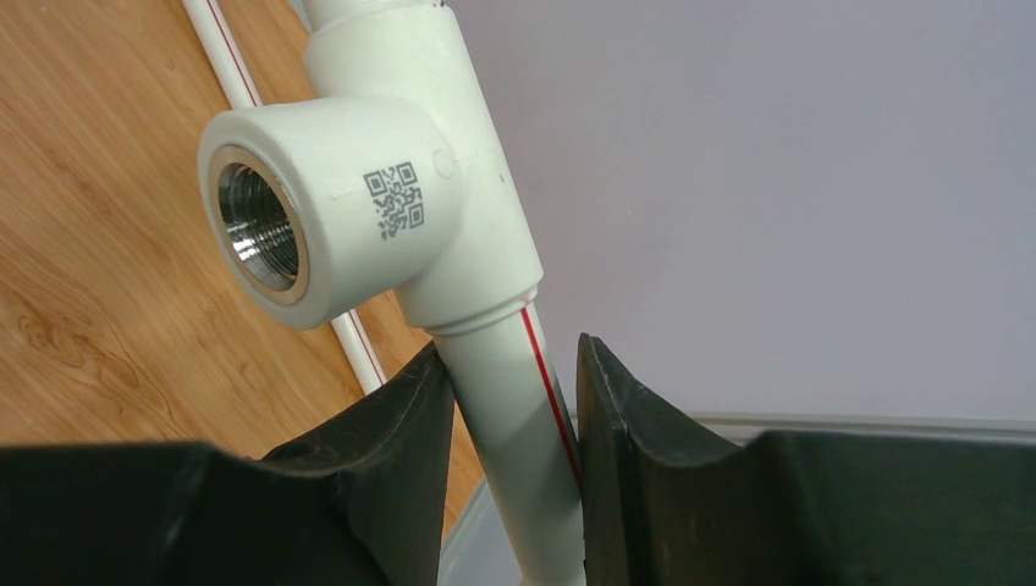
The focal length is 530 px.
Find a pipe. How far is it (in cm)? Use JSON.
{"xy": [227, 64], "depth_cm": 45.0}
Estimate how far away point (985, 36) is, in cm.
33.1
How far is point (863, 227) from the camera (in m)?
0.433
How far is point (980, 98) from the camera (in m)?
0.350
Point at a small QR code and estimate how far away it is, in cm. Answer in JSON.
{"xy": [393, 186], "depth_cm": 8.8}
